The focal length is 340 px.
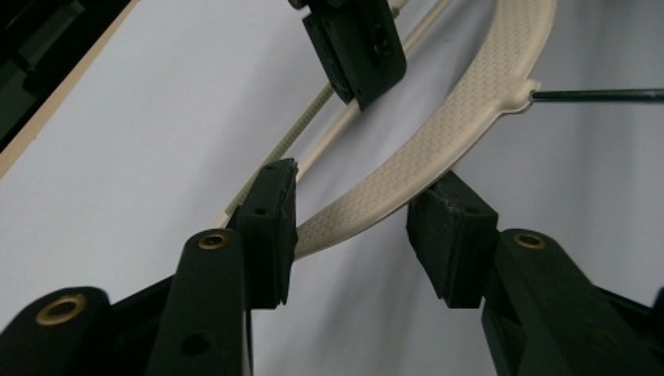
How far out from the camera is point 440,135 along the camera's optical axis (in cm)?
8.5

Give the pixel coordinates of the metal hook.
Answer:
[599,94]

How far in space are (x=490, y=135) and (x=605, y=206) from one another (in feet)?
0.19

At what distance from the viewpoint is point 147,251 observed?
21.4 cm

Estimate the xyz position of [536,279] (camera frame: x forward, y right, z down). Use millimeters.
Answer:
(63, 38, 17)

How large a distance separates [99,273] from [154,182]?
0.07 metres

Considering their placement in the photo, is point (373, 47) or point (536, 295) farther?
point (373, 47)

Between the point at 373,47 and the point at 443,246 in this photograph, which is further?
the point at 373,47

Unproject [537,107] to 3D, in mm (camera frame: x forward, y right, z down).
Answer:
(170, 104, -41)

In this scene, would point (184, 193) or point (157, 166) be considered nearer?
point (184, 193)

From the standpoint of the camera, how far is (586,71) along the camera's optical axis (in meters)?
0.17

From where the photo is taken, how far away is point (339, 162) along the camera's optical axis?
196 mm

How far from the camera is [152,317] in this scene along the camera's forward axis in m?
0.07

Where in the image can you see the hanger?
(437, 133)

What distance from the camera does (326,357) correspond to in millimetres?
148

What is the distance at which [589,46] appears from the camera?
0.18 metres

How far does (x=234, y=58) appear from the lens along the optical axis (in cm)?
28.3

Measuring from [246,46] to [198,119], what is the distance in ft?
0.26
